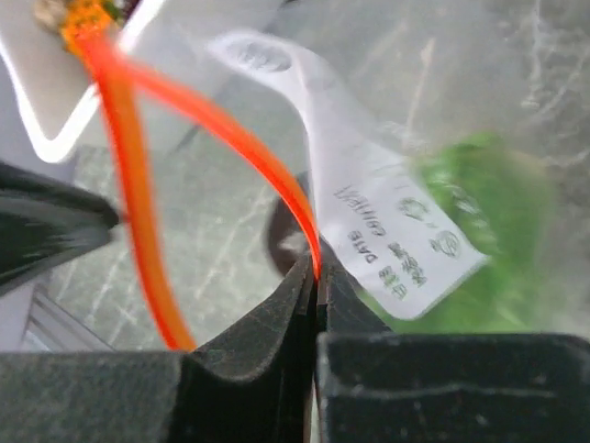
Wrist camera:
[INFO] greater camera distance (the surface at (571, 84), the surface at (44, 339)): surface at (44, 339)
[INFO] range delta the surface at (90, 313) minus the surface at (71, 26) (cm): 12
[INFO] direct distance the surface at (571, 84)–the surface at (235, 210) (cm): 34
[INFO] 3D dist the surface at (44, 339) to the surface at (71, 26) (cm): 45
[INFO] the surface at (119, 367) depth value (cm): 4
[INFO] foreground pick, the surface at (235, 210) vs the surface at (84, 120): surface at (84, 120)
[INFO] the surface at (84, 120) distance from the surface at (119, 367) (cm): 45
